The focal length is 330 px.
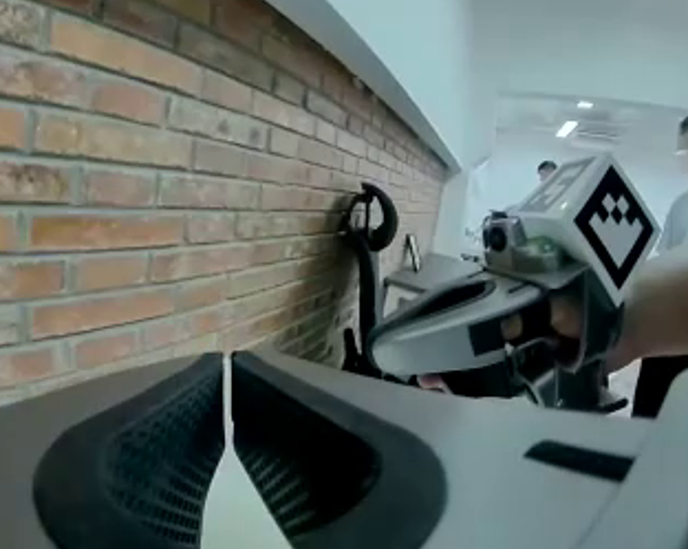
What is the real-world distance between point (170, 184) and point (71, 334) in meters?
0.255

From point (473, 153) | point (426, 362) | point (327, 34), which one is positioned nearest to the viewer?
point (426, 362)

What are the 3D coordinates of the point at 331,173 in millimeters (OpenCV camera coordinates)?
(-24, -270, 889)

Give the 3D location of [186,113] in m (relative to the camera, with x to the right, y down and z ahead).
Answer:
(-0.220, -0.233, 0.407)

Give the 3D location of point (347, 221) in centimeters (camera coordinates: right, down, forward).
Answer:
(1.3, -15.6, 101.8)

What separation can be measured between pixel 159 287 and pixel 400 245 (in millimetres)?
1470

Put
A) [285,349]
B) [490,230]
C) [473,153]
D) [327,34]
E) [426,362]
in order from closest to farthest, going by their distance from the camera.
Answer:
1. [426,362]
2. [490,230]
3. [327,34]
4. [285,349]
5. [473,153]

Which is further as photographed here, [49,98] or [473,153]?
[473,153]

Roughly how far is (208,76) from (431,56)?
1.034 m

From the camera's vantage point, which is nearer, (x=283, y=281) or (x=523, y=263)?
(x=523, y=263)

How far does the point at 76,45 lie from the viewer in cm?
22.8

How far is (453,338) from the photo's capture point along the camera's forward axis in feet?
0.698

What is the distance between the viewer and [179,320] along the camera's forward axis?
52.2 centimetres

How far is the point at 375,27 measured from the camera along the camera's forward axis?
62.1 centimetres

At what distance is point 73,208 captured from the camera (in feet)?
0.976

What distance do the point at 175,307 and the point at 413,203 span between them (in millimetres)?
1611

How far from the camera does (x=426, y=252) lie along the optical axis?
2.688 metres

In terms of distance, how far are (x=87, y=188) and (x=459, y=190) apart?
2896 mm

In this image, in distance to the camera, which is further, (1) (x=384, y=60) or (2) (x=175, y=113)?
(1) (x=384, y=60)

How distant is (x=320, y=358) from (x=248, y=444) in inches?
44.15

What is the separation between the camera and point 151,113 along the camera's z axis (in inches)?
13.88

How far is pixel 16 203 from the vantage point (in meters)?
0.233

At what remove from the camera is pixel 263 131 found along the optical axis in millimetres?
581
